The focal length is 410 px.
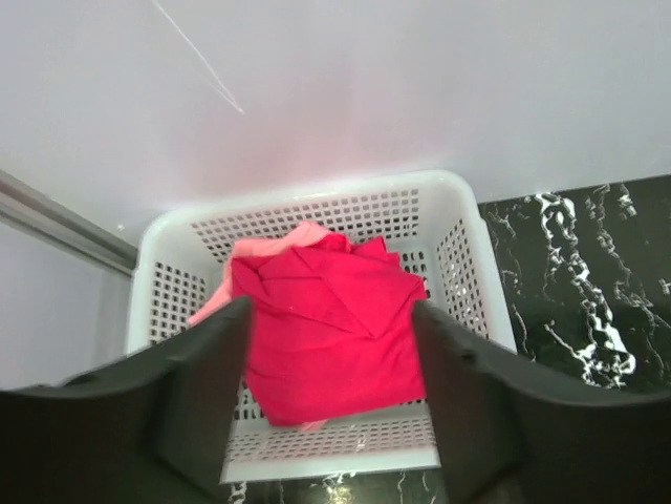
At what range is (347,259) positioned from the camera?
1.415 ft

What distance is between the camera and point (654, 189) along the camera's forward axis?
474 millimetres

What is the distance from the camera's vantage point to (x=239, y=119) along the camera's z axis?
31.9cm

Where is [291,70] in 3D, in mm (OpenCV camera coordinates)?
(-31, -127, 279)

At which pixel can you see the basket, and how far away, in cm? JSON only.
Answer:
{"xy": [461, 252], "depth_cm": 40.2}

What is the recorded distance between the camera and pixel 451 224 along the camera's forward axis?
1.372 ft

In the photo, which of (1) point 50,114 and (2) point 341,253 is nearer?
(1) point 50,114

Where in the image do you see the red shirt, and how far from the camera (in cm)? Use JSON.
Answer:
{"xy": [324, 363], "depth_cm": 42.0}

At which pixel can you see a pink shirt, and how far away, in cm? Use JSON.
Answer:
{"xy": [261, 252], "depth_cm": 45.9}

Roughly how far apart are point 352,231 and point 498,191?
178 millimetres

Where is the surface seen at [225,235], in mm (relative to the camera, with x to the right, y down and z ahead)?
(-126, -23, 465)

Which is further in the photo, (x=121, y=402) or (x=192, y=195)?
(x=192, y=195)

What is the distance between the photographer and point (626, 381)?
1.344 feet

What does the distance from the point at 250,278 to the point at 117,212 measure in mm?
158

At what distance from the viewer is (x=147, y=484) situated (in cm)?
7.2

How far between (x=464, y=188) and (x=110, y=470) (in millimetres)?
384

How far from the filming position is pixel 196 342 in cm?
9.8

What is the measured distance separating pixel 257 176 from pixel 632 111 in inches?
13.70

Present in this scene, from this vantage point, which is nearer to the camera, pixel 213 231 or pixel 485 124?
pixel 485 124

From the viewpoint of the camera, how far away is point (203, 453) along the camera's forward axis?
0.325 feet
